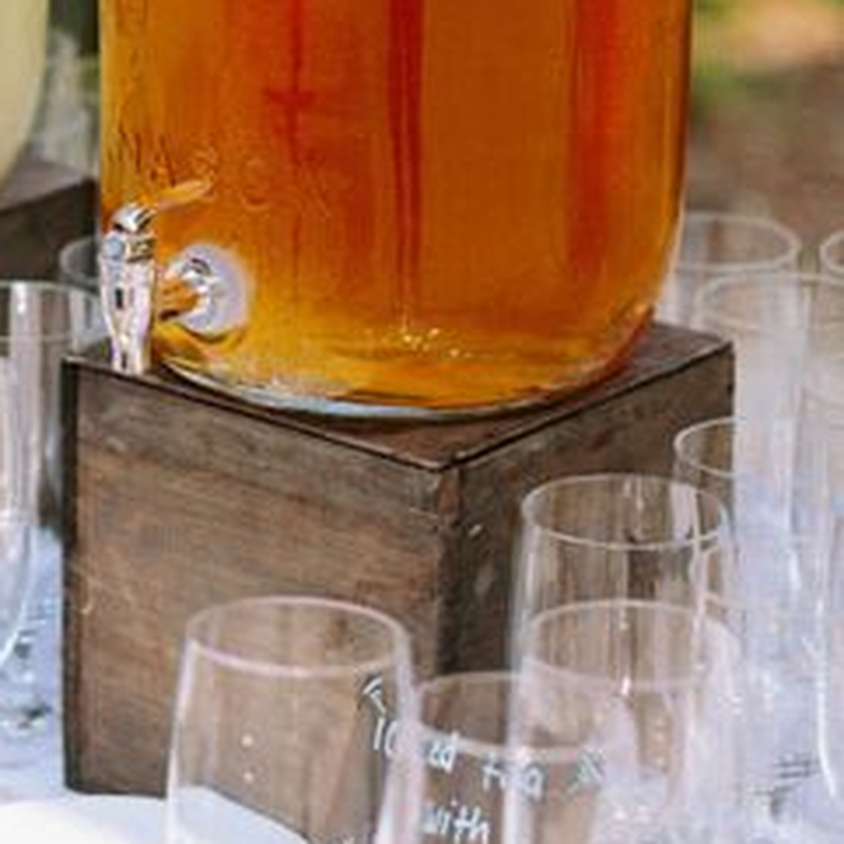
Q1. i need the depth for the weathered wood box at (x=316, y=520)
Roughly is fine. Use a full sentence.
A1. The weathered wood box at (x=316, y=520) sits 206 centimeters from the camera.

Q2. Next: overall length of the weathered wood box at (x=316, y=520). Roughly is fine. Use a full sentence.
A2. In the real world, the longest dimension of the weathered wood box at (x=316, y=520) is about 26 centimeters.

